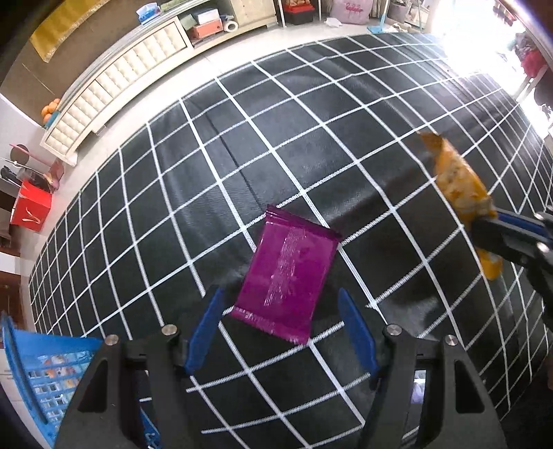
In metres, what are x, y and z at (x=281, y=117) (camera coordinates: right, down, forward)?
(0.002, -0.103, 0.174)

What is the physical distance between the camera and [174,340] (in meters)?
0.07

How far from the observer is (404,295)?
12.7cm

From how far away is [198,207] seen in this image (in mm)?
164

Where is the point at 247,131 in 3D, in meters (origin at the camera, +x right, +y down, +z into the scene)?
(-0.028, -0.089, 0.175)

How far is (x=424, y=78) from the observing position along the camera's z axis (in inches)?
6.67

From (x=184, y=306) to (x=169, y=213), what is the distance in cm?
8.0

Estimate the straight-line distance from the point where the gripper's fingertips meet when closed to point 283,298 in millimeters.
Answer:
10

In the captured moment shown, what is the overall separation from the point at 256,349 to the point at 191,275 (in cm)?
7.4

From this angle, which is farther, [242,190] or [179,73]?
[179,73]

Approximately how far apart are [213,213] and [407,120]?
0.20 meters

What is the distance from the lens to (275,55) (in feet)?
0.67

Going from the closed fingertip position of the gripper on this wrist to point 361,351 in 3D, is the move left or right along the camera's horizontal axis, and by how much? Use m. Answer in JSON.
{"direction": "right", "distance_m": 0.034}

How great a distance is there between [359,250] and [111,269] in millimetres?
230

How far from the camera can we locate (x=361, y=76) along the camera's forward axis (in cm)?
17.8

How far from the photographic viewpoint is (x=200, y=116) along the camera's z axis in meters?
0.19

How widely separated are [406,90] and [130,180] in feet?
1.06

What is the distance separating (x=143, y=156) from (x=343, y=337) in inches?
10.12

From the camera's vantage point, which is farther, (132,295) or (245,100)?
(245,100)

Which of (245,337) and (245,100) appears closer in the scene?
(245,337)

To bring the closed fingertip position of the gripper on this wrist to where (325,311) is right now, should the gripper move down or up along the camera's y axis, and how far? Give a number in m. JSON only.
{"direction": "down", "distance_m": 0.020}

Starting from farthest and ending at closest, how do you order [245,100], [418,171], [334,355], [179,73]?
[179,73]
[245,100]
[418,171]
[334,355]

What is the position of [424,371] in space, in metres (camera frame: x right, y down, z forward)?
(0.114, 0.111, 0.108)

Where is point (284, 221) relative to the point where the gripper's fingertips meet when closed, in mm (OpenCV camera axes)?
(4, -41, 13)

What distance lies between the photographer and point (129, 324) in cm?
14.8

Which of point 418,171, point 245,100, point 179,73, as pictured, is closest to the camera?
point 418,171

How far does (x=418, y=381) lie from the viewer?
107 millimetres
